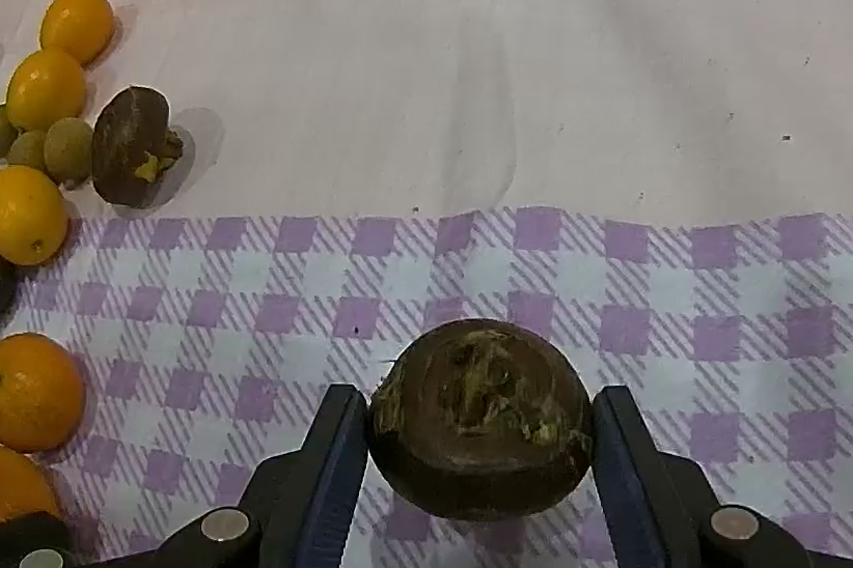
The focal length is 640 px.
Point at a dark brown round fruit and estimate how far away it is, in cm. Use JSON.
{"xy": [483, 413], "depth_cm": 10.0}
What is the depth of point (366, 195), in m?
0.20
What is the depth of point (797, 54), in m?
0.20
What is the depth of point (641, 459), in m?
0.09
